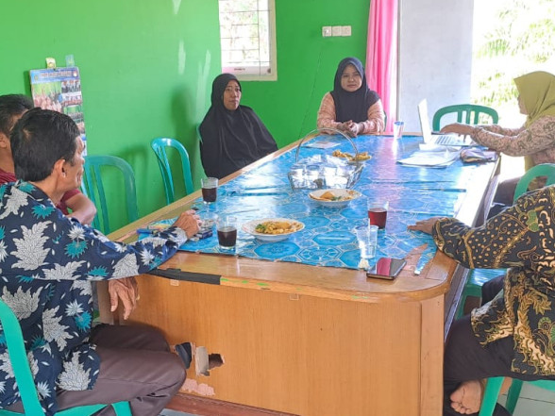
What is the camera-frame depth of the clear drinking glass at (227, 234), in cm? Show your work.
Opposite edges: (227, 215), (227, 249)
Physical size across the view ≈ 10.0 cm
Size in pixels = 249 - 215 = 34 px
Focal length ≈ 610 px
Depth = focal length × physical size / size in pixels = 610 × 10.0 / 34 = 179.4 cm
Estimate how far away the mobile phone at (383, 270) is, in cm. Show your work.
Opposite edges: (366, 274), (406, 262)
Physical size across the view ≈ 11.2 cm
Size in pixels = √((406 - 366)² + (274 - 262)²) = 42 px
Depth = focal length × physical size / size in pixels = 610 × 11.2 / 42 = 162.7 cm
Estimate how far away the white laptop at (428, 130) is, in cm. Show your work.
Opposite edges: (420, 127), (470, 127)
Physical size across the view ≈ 28.5 cm
Size in pixels = 470 - 420 = 50 px
Depth = focal length × physical size / size in pixels = 610 × 28.5 / 50 = 347.7 cm
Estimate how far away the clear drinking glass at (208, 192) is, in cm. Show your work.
Opposite edges: (210, 177), (209, 203)
Physical size across the view ≈ 9.9 cm
Size in pixels = √((210 - 209)² + (203 - 177)²) = 26 px
Depth = focal length × physical size / size in pixels = 610 × 9.9 / 26 = 232.3 cm
